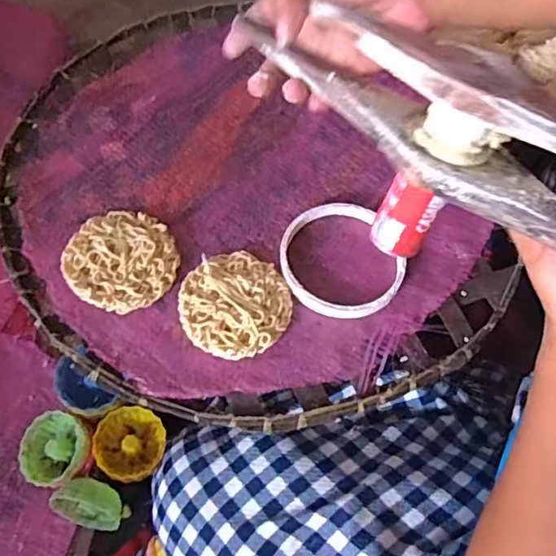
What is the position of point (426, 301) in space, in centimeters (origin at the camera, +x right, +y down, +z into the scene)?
(10.1, 1.6, 37.7)

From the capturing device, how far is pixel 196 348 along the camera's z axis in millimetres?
361

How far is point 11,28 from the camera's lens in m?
0.80

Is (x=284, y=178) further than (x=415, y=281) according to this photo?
Yes

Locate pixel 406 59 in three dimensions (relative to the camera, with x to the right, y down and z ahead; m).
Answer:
(0.065, -0.110, 0.280)

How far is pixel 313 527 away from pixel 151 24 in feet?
1.41

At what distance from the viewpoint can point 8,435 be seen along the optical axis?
1.754ft

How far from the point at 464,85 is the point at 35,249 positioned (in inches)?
11.58

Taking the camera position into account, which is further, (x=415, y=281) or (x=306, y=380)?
(x=415, y=281)

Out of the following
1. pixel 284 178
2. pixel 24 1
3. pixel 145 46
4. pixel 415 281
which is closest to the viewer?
pixel 415 281

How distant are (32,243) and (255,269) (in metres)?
0.16

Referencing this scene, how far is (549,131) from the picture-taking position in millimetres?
266

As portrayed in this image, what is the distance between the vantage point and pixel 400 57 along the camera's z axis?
282 millimetres

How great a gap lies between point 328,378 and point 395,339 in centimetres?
5.2

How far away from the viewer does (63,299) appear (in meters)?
0.37

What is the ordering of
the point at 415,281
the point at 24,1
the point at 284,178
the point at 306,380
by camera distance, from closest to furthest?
1. the point at 306,380
2. the point at 415,281
3. the point at 284,178
4. the point at 24,1

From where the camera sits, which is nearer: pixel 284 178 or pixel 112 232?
pixel 112 232

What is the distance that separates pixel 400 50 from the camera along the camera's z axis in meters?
0.28

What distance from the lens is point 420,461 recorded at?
0.39 meters

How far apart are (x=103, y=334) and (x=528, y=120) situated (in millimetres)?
275

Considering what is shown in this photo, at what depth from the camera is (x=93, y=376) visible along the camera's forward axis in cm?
34.7

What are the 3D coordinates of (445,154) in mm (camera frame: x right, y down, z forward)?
(89, -65, 295)

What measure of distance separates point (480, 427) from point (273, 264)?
0.684ft
